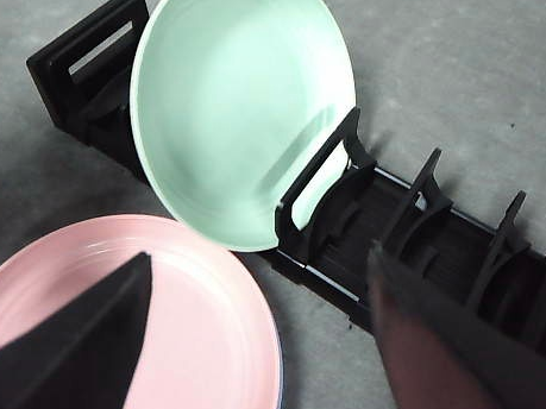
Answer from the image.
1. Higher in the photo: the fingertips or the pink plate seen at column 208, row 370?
the fingertips
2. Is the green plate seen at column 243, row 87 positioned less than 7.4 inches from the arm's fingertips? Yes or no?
no
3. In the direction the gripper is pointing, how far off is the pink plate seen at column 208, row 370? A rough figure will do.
6 inches
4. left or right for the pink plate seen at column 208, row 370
left
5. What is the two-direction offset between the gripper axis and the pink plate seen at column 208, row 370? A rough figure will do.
1 inch left, then 8 inches down
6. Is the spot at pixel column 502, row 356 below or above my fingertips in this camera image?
below
